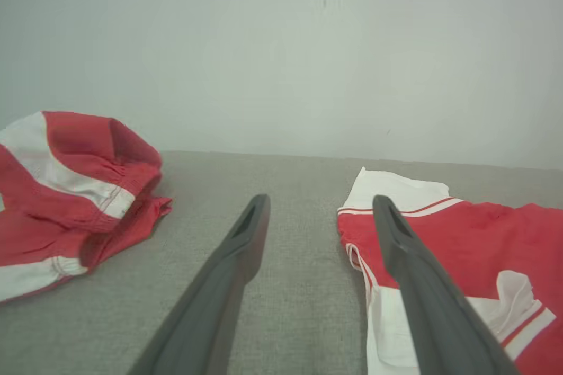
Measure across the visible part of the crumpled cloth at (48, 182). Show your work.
Actual size ≈ 13.1 cm
Edge pixels: (27, 116), (79, 275)
Size in pixels = √((79 − 27)² + (275 − 116)²) = 167 px
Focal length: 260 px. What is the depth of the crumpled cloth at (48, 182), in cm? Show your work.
Depth = focal length × actual size ÷ size in pixels = 260 × 13.1 ÷ 167 = 20.4 cm
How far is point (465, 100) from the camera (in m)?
0.601
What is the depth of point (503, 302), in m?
0.178
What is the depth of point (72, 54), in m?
0.481
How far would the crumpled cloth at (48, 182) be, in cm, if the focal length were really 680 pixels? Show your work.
Depth = focal length × actual size ÷ size in pixels = 680 × 13.1 ÷ 167 = 53.3 cm
